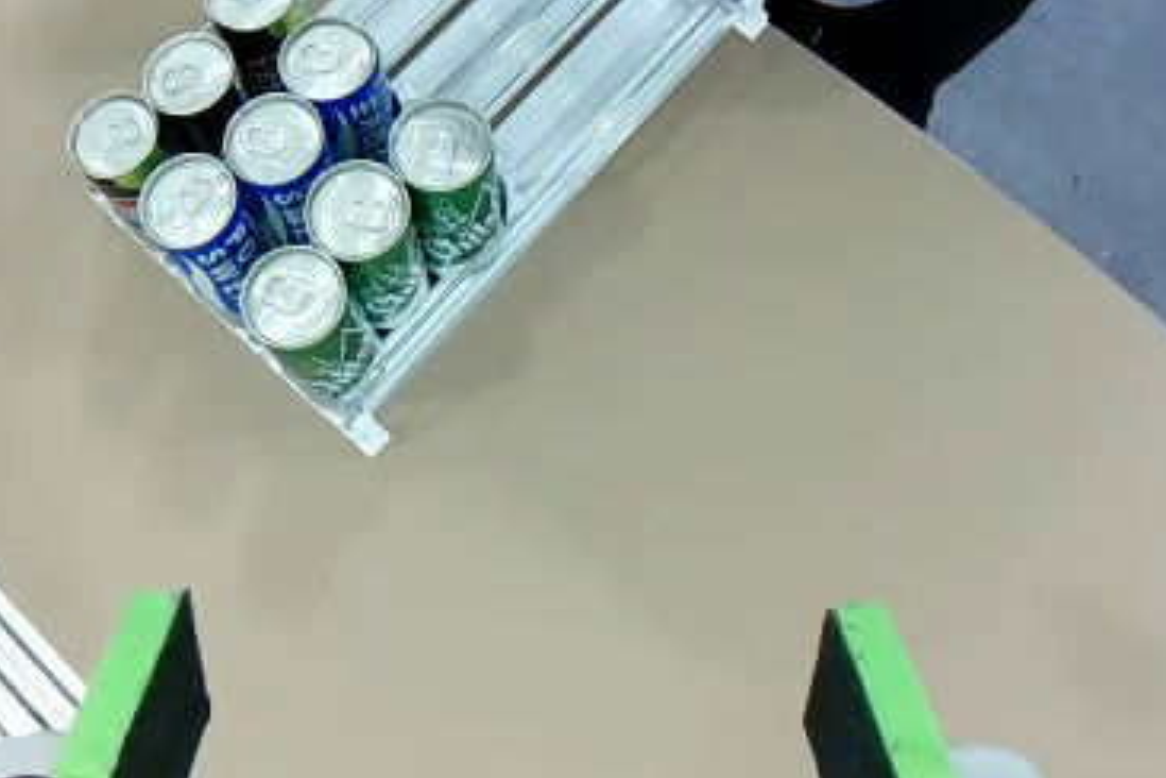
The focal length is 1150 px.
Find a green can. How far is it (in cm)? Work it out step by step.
Pixel: (358, 212)
Edge pixels: (339, 263), (409, 213)
Span in the image = sqrt((409 - 339)^2 + (263 - 213)^2) = 86 px
True span: about 4.2 cm
Distance from the camera = focal length * true span / span in the image = 1150 * 4.2 / 86 = 56.2 cm
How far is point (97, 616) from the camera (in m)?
0.638
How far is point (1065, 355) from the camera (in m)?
0.645
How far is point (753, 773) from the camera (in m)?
0.588
